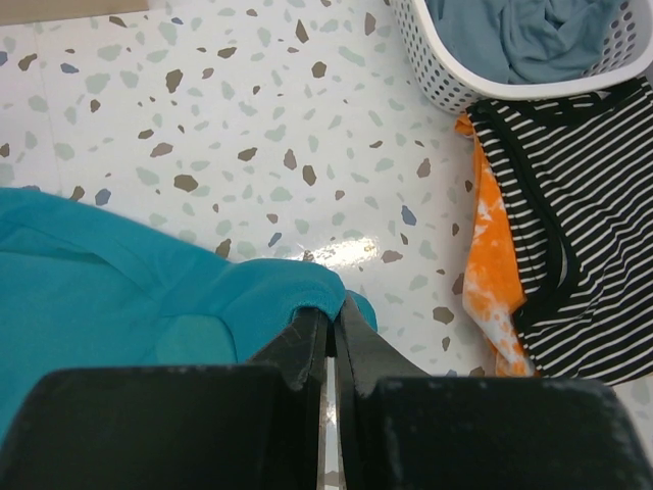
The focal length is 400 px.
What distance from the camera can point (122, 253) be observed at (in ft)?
1.073

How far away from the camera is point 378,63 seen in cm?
41.3

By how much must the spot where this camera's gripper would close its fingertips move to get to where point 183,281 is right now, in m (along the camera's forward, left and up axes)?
(0.180, 0.123, -0.007)

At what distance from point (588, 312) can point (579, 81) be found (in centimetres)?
19.9

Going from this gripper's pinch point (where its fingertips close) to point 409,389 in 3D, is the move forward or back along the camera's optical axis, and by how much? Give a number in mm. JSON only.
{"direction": "back", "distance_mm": 116}

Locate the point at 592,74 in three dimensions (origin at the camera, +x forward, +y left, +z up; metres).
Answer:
(0.411, -0.267, 0.184)

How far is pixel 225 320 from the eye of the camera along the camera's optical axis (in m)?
0.314

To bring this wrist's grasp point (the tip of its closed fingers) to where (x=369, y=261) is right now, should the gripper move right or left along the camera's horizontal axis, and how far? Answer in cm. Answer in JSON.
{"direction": "right", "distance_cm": 3.4}

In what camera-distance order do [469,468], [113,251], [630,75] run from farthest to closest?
[630,75] > [113,251] > [469,468]

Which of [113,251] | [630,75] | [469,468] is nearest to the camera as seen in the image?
[469,468]

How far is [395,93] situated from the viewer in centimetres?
41.0

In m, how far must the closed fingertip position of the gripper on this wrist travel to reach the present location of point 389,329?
0.230

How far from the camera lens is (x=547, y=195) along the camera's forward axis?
0.348 metres

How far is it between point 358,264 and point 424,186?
10.5 centimetres

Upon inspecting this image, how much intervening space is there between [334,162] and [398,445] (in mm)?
369

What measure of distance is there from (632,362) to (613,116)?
228 mm

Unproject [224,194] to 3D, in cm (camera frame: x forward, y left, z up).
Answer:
(36.5, 10.0, 5.2)

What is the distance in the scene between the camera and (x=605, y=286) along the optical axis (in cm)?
34.8

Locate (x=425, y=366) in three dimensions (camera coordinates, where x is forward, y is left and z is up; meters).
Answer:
(0.366, -0.083, -0.106)

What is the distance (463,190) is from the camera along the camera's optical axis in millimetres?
403

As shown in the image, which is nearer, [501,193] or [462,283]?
[501,193]

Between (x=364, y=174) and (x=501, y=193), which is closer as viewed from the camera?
(x=501, y=193)

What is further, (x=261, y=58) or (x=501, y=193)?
(x=261, y=58)

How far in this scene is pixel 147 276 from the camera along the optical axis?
328mm

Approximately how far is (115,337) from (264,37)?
0.312m

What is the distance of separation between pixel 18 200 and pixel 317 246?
0.818 ft

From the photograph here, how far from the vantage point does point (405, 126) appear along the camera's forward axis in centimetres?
40.5
